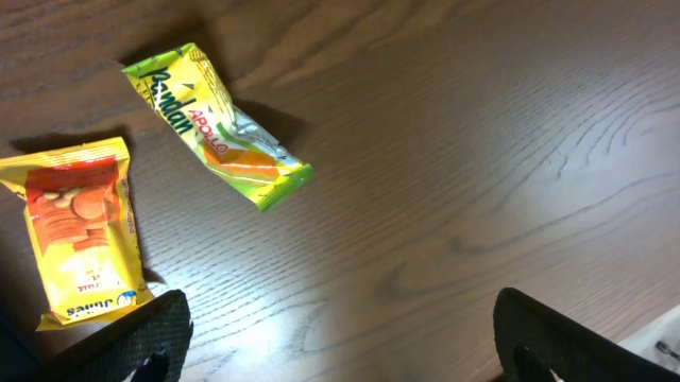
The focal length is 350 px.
- the packet near (69, 180) lateral offset from jaws: left by 15.8 cm
- forward reach from the jaw tips to the packet near (69, 180): 11.1 cm
